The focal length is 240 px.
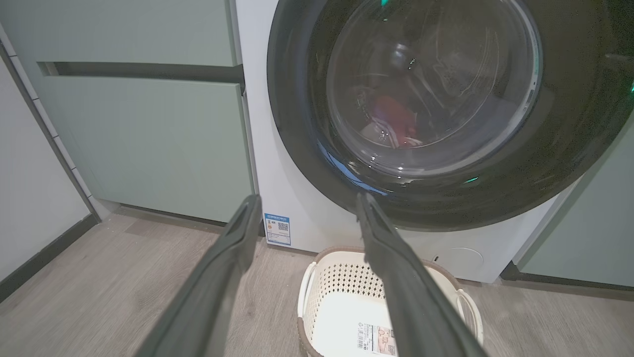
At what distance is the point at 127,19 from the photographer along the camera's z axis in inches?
16.65

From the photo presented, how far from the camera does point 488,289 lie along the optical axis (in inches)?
24.10

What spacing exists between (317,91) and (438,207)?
30.8 centimetres

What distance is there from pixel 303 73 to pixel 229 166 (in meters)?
0.294

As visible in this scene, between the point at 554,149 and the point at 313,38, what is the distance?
0.403 m

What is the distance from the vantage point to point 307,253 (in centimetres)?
70.8

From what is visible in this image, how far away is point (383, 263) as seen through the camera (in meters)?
0.078

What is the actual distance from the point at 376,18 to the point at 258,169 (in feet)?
1.205

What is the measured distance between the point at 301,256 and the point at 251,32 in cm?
57.0

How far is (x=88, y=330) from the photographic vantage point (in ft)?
1.788

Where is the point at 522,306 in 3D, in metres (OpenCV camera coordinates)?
(0.509, 0.334, 0.572)

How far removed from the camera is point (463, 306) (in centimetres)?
42.7

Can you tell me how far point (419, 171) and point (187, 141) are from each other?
1.663 feet

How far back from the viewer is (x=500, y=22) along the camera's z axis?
0.320m

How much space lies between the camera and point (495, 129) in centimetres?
40.2

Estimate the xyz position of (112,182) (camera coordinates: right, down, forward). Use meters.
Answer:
(-0.620, 0.034, 0.722)

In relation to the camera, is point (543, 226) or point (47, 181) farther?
point (47, 181)

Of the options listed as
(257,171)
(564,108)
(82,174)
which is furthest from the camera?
(82,174)

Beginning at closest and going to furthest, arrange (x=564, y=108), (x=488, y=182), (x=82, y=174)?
(x=564, y=108)
(x=488, y=182)
(x=82, y=174)

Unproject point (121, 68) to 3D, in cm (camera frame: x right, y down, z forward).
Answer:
(-41.9, -22.1, 50.8)

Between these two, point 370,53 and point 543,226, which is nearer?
point 370,53

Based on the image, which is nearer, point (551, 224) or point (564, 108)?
point (564, 108)

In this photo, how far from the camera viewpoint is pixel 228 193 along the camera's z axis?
2.035ft
